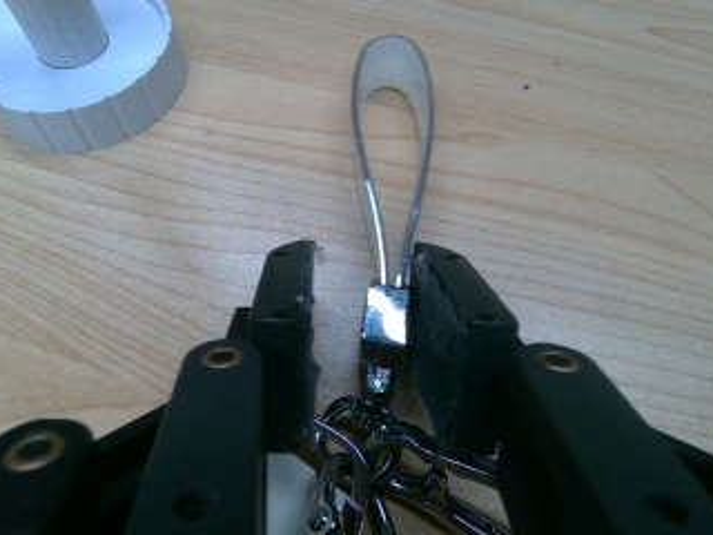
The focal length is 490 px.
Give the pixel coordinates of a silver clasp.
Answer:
(382, 319)

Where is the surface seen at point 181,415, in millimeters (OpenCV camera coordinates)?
(-22, 19, 59)

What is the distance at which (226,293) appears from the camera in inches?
4.53

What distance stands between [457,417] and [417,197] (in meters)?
0.067

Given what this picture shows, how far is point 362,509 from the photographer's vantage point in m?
0.074

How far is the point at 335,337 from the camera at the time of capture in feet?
0.364

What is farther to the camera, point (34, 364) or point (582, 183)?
point (582, 183)

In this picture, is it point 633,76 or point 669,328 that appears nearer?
point 669,328

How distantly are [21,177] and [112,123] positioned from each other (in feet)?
0.096

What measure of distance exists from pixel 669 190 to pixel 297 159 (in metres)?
0.101

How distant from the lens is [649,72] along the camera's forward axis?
0.157 meters

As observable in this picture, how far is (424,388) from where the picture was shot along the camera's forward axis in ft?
0.285

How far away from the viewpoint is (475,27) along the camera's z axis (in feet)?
0.535

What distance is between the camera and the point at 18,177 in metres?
0.127

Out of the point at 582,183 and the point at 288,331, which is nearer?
the point at 288,331

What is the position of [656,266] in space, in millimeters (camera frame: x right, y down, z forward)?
(74, 0, 125)

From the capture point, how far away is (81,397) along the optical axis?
0.334 ft
